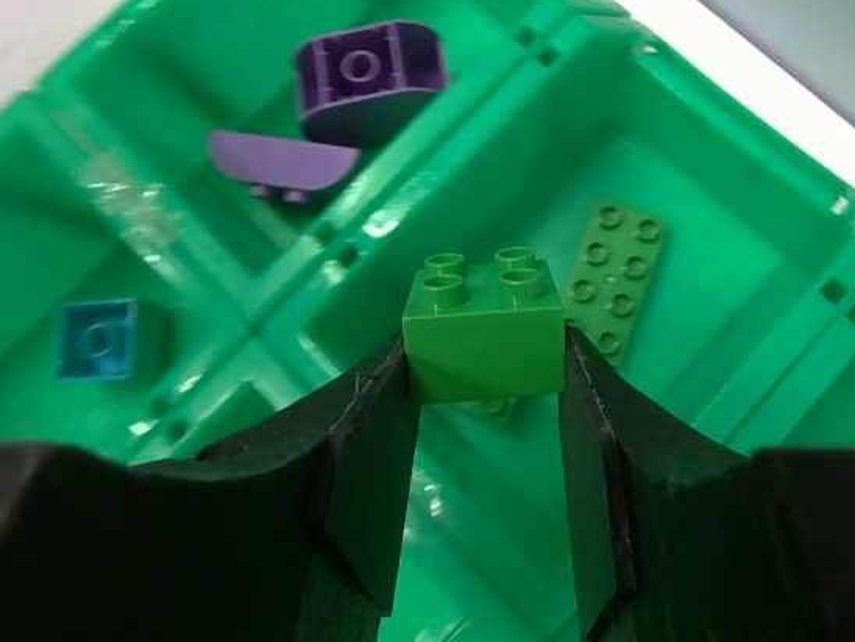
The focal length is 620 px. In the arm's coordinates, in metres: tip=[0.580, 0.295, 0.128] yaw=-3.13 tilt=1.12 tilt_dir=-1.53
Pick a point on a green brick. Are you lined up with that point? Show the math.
Green brick: pixel (484, 322)
Going straight down, the gripper lands at: (489, 340)
Gap right in the picture ≈ 0.002 m
Gap up in the picture ≈ 0.000 m
Picture right, in the arm's axes = (cos(yaw), sin(yaw)) = (cos(-3.13), sin(-3.13)) = (-1.000, -0.012)
Picture up, in the arm's axes = (-sin(yaw), cos(yaw)) = (0.012, -1.000)
Move = gap right · picture right + gap up · picture up = 0.002 · (-1.000, -0.012) + 0.000 · (0.012, -1.000) = (-0.002, 0.000) m
New position = tip + move = (0.580, 0.295) + (-0.002, 0.000) = (0.578, 0.295) m
Length of the move = √((-0.002)² + 0.000²) = 0.002 m
Lined up (within 0.02 m)? 0.002 < 0.02, so yes
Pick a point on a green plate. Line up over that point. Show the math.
Green plate: pixel (620, 275)
Going straight down, the gripper lands at: (489, 340)
Gap right in the picture ≈ 0.042 m
Gap up in the picture ≈ 0.037 m
Picture right, in the arm's axes = (cos(yaw), sin(yaw)) = (cos(-3.13), sin(-3.13)) = (-1.000, -0.012)
Picture up, in the arm's axes = (-sin(yaw), cos(yaw)) = (0.012, -1.000)
Move = gap right · picture right + gap up · picture up = 0.042 · (-1.000, -0.012) + 0.037 · (0.012, -1.000) = (-0.042, -0.038) m
New position = tip + move = (0.580, 0.295) + (-0.042, -0.038) = (0.538, 0.257) m
Length of the move = √((-0.042)² + (-0.038)²) = 0.057 m
Lined up already (within 0.02 m)? 0.057 ≥ 0.02, so no
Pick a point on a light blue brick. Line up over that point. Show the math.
Light blue brick: pixel (102, 341)
Going straight down, the gripper lands at: (489, 340)
Gap right in the picture ≈ -0.167 m
Gap up in the picture ≈ 0.010 m
Picture right, in the arm's axes = (cos(yaw), sin(yaw)) = (cos(-3.13), sin(-3.13)) = (-1.000, -0.012)
Picture up, in the arm's axes = (-sin(yaw), cos(yaw)) = (0.012, -1.000)
Move = gap right · picture right + gap up · picture up = -0.167 · (-1.000, -0.012) + 0.010 · (0.012, -1.000) = (0.167, -0.008) m
New position = tip + move = (0.580, 0.295) + (0.167, -0.008) = (0.747, 0.287) m
Length of the move = √(0.167² + (-0.008)²) = 0.167 m
Lined up already (within 0.02 m)? 0.167 ≥ 0.02, so no
